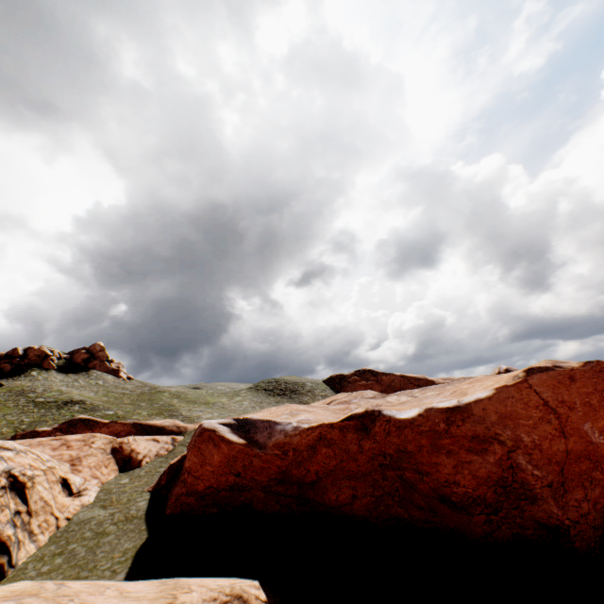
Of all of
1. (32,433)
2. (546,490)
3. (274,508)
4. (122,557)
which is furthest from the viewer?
(32,433)

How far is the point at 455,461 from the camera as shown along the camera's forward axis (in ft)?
48.8

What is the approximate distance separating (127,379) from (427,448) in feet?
225

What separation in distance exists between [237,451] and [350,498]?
7.10 meters

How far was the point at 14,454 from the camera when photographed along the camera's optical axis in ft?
60.0

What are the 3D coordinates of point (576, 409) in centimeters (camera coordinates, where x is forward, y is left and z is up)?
(1512, -1373, -536)

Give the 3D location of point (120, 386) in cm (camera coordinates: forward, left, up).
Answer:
(6041, 3634, -1689)

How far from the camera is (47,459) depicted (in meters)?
20.5

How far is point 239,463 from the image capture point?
18375mm

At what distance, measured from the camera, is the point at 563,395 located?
1530 centimetres

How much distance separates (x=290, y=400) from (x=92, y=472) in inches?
1390

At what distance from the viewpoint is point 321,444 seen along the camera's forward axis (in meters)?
17.1

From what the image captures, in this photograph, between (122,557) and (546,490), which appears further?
(122,557)

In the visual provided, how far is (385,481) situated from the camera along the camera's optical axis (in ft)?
55.2

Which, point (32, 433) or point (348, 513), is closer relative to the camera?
point (348, 513)

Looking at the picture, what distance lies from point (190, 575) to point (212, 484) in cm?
510

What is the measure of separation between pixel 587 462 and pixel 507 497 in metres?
4.30

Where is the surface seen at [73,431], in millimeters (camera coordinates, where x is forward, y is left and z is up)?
(32156, 24368, -13817)

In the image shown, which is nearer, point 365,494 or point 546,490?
point 546,490

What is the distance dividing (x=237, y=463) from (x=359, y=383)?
48190 mm

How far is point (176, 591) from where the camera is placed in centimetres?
1055

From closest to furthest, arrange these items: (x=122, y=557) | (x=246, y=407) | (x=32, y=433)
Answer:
(x=122, y=557), (x=32, y=433), (x=246, y=407)

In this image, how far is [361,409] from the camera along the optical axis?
16.9 meters
